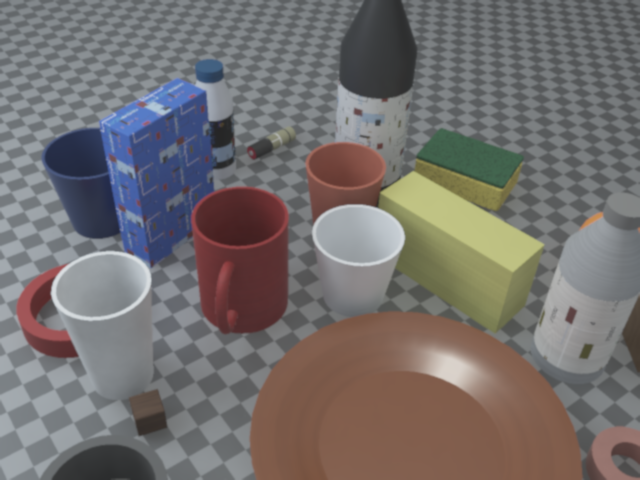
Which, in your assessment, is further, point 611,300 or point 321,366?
point 321,366

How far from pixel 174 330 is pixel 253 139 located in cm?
32.2

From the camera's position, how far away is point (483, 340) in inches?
26.26

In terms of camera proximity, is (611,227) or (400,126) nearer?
(611,227)

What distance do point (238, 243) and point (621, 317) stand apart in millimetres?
353

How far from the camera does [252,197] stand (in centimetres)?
68.5

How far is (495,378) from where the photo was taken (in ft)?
2.117

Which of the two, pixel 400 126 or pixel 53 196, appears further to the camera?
pixel 53 196

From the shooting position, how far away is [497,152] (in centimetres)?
85.7

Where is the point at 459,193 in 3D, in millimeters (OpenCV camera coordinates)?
(160, -53, 847)

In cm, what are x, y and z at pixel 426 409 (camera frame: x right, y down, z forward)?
(9.1, 14.4, 62.8)

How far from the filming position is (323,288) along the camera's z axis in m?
0.706

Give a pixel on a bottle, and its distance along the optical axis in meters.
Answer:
(591,295), 0.589 meters

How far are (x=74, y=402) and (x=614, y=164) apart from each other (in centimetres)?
68.1

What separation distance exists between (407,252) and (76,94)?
0.531 metres

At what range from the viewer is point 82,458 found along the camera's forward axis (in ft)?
1.783

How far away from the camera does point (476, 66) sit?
42.84 inches

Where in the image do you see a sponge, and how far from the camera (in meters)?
(469,168), 0.832 meters

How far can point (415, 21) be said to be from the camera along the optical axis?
1193mm
